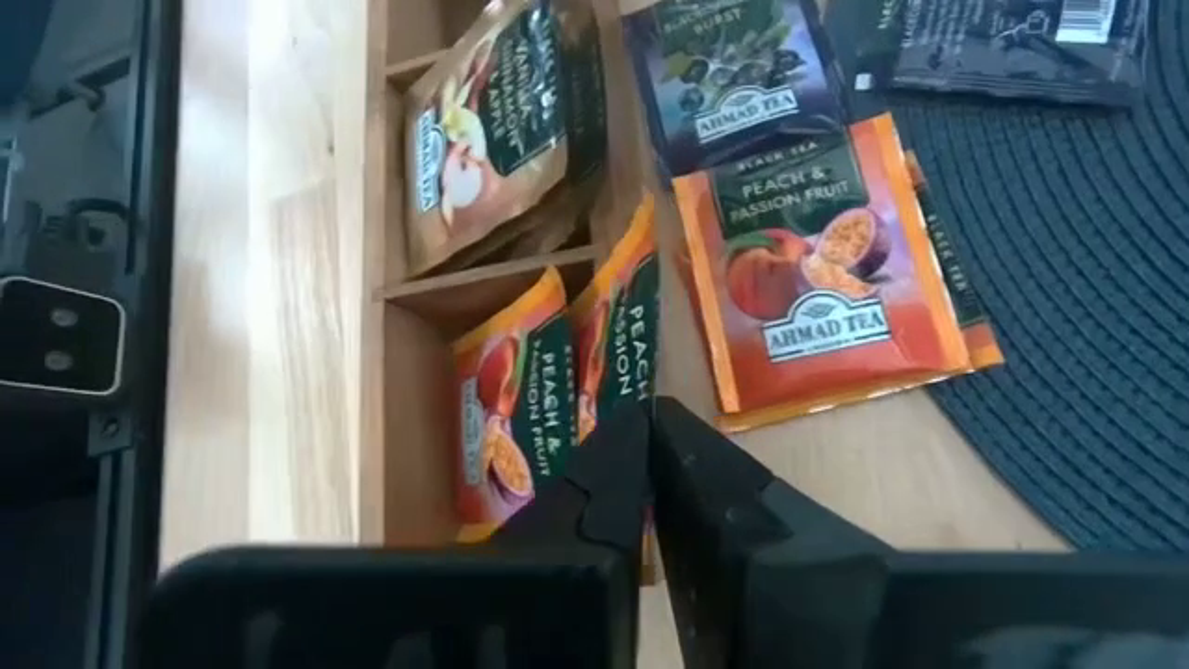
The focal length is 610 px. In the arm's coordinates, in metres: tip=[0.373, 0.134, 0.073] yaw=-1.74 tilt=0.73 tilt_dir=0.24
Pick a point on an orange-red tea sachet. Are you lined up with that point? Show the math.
Orange-red tea sachet: at (623, 363)
Spot straight below the gripper: (716, 469)
Offset right in the image ≈ -0.009 m
Offset up in the image ≈ 0.018 m
Image right, in the arm's axes = (cos(yaw), sin(yaw)) = (cos(-1.74), sin(-1.74)) = (-0.168, -0.986)
Image up, in the arm's axes = (-sin(yaw), cos(yaw)) = (0.986, -0.168)
Move = offset right · image right + offset up · image up = -0.009 · (-0.168, -0.986) + 0.018 · (0.986, -0.168) = (0.019, 0.006) m
Goal = tip + move = (0.373, 0.134) + (0.019, 0.006) = (0.392, 0.140) m
Distance to move = √(0.019² + 0.006²) = 0.01992 m
Lined up (within 0.02 m)? 0.01992 < 0.02, so yes
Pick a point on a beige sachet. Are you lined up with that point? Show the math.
Beige sachet: at (487, 129)
Spot straight below the gripper: (716, 469)
Offset right in the image ≈ -0.046 m
Offset up in the image ≈ 0.085 m
Image right, in the arm's axes = (cos(yaw), sin(yaw)) = (cos(-1.74), sin(-1.74)) = (-0.168, -0.986)
Image up, in the arm's axes = (-sin(yaw), cos(yaw)) = (0.986, -0.168)
Move = offset right · image right + offset up · image up = -0.046 · (-0.168, -0.986) + 0.085 · (0.986, -0.168) = (0.092, 0.031) m
Goal = tip + move = (0.373, 0.134) + (0.092, 0.031) = (0.465, 0.165) m
Distance to move = √(0.092² + 0.031²) = 0.097 m
Lined up (within 0.02 m)? 0.097 ≥ 0.02, so no
